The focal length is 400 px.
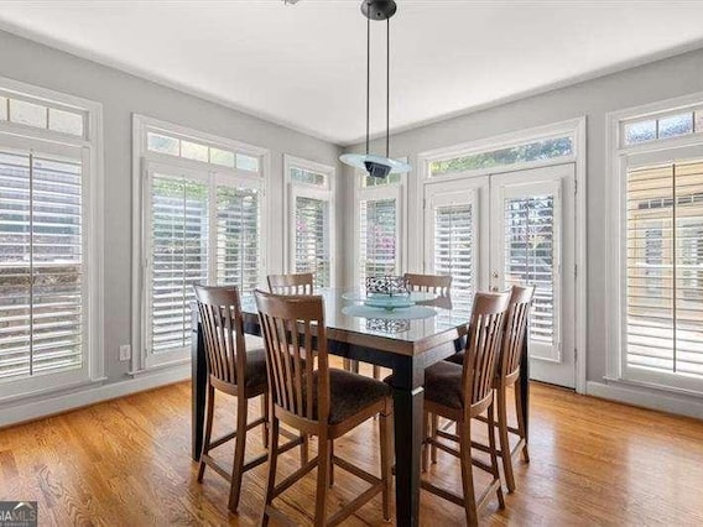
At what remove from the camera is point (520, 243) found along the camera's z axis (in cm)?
374

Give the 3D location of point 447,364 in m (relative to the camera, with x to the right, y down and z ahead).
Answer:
(0.50, 0.52, 2.07)

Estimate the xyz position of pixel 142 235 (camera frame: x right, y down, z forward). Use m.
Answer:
(-1.75, -0.23, 3.41)

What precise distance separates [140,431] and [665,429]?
3.54 meters

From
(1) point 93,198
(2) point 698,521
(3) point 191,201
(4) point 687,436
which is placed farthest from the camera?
(3) point 191,201

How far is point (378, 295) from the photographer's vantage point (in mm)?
2237

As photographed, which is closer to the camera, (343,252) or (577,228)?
(577,228)

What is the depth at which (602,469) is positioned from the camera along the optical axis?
221 centimetres

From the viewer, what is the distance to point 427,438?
2.09m

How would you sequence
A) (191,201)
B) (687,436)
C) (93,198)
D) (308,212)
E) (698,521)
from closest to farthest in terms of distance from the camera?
(698,521) → (687,436) → (93,198) → (191,201) → (308,212)

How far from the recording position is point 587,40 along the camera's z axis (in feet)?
9.13

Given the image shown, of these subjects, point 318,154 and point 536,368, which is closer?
point 536,368

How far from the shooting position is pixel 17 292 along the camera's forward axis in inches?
110

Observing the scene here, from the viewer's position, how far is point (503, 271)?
12.6ft

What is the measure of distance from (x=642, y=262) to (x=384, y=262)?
2.60 m

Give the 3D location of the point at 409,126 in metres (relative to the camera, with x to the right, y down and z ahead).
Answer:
(0.65, -1.55, 4.56)

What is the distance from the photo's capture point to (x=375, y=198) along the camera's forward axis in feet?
16.4

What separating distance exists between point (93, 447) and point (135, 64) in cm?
280

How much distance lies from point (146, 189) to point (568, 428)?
12.2 ft

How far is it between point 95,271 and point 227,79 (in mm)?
1903

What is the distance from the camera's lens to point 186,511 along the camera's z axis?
1885mm

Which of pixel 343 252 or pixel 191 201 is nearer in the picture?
pixel 191 201

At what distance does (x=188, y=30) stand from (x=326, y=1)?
0.99 metres
